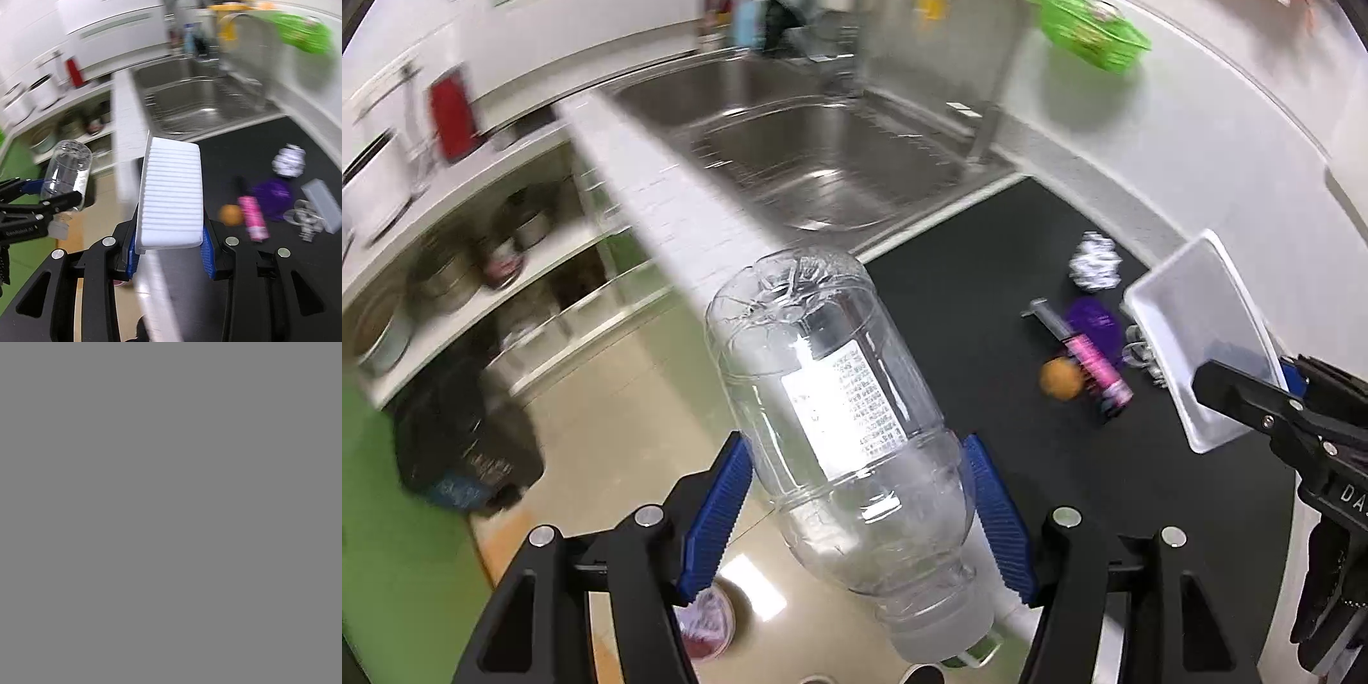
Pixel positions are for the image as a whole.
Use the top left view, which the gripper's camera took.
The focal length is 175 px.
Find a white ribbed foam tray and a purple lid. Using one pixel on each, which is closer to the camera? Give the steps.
White ribbed foam tray: pixel (172, 192), depth ≈ 10.4 cm
Purple lid: pixel (272, 196), depth ≈ 26.6 cm
Depths: 10.4 < 26.6
Closer: white ribbed foam tray
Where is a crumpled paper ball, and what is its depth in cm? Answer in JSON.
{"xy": [289, 162], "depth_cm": 26.4}
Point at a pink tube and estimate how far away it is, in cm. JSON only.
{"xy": [252, 219], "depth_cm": 23.5}
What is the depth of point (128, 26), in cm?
69.3
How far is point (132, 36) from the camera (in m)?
0.748
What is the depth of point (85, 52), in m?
0.734
